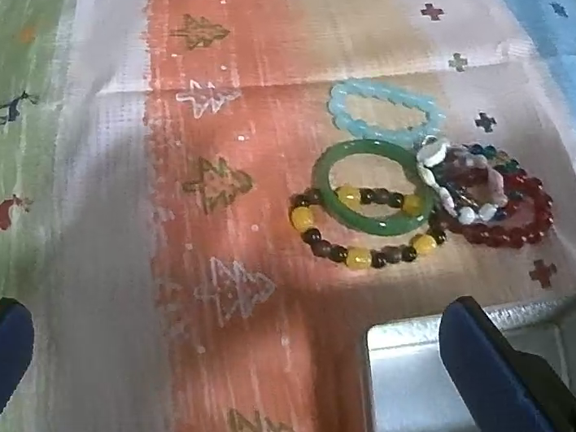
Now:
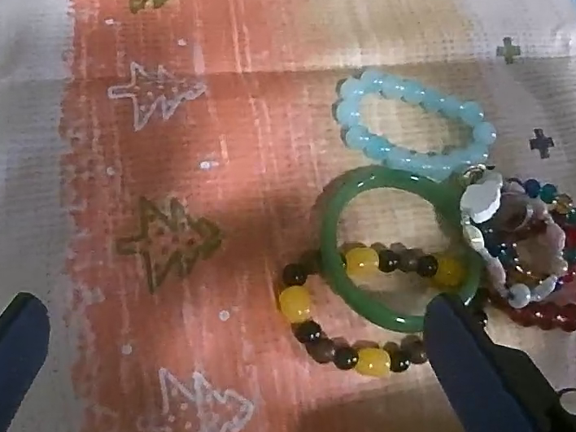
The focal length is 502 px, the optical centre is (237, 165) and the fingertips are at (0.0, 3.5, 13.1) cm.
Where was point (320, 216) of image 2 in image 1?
[319, 170]
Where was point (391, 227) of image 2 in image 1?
[371, 178]
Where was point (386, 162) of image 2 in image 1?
[364, 136]
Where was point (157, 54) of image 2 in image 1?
[207, 75]
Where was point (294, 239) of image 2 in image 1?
[301, 183]
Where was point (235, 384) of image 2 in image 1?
[262, 270]
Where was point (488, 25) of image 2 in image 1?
[442, 46]
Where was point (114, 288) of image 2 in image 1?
[180, 211]
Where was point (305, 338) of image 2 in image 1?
[309, 240]
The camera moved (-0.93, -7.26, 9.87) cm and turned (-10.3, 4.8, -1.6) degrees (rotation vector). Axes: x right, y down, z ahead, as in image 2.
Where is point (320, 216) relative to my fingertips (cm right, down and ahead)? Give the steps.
In image 1: (319, 170)
Lens distortion: small
With the camera's turn undone = (319, 170) rotated by (10.3, -4.8, 1.6) degrees = (278, 81)
Shift in y = 81 − 216 = -135 px
Pixels from centre = 81 − 165 = -84 px
Depth = (focal length × move down − pixels from centre × move ahead) / shift = (502 × (-7.26) − (-84) × 9.87) / (-135) = (-3644.52 − (-829.08)) / (-135) = -2815.44 / (-135) = 20.9 cm
Right of the camera = (x − centre x) × depth / focal length = (320 − 237) × 20.9 / 502 = 3.5 cm
Down from the camera = (y − centre y) × depth / focal length = (216 − 165) × 20.9 / 502 = 2.1 cm
Offset = (right, down, depth) − fingertips = (3.5, 2.1, 20.9) − (0.0, 3.5, 13.1) = (3.5, -1.4, 7.8) cm
Between the fingers? no
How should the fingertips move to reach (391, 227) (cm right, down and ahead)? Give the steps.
In image 1: (371, 178)
Lens distortion: small
With the camera's turn undone = (371, 178) rotated by (10.3, -4.8, 1.6) degrees = (329, 91)
Shift in y = 91 − 227 = -136 px
Pixels from centre = 91 − 165 = -74 px
Depth = (focal length × move down − pixels from centre × move ahead) / shift = (502 × (-7.26) − (-74) × 9.87) / (-136) = (-3644.52 − (-730.38)) / (-136) = -2914.14 / (-136) = 21.4 cm
Right of the camera ≈ 6.9 cm
Down from the camera ≈ 2.7 cm
Offset = (right, down, depth) − fingertips = (6.9, 2.7, 21.4) − (0.0, 3.5, 13.1) = (6.9, -0.8, 8.3) cm
Between the fingers? no
